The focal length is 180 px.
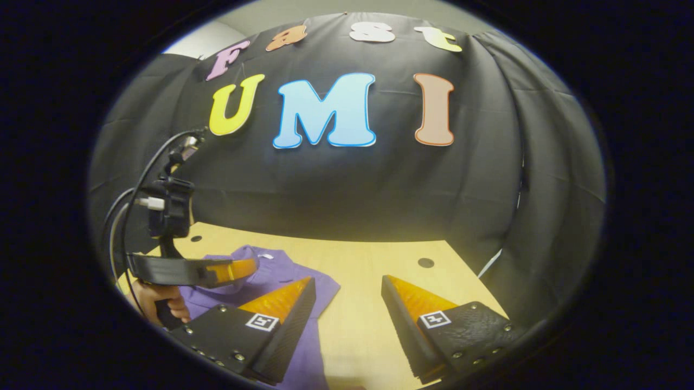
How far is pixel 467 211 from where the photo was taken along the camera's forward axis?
20.99 inches

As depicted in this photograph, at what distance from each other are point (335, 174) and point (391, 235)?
12.34 inches

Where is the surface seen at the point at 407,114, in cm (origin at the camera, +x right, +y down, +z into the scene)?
(16.9, -27.6, 42.2)

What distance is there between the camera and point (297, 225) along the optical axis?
58.3cm

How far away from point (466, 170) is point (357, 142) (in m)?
0.38

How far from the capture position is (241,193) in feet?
1.76

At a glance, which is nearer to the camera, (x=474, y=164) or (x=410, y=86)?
(x=410, y=86)

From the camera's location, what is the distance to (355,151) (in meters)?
0.48

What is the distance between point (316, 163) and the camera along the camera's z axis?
0.49 metres

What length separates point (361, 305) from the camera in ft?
1.11

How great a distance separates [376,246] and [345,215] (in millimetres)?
176

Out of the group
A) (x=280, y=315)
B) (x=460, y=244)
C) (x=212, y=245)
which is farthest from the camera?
(x=460, y=244)

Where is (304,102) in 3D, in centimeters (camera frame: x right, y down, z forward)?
(-12.9, -32.0, 42.4)

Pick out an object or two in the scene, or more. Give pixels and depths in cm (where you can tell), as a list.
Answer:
- table [368, 271]: 47.1 cm
- garment [319, 286]

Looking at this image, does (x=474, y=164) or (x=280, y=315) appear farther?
(x=474, y=164)

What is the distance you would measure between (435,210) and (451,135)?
292 millimetres

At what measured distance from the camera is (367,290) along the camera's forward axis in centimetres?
39.4

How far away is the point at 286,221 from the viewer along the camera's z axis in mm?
579
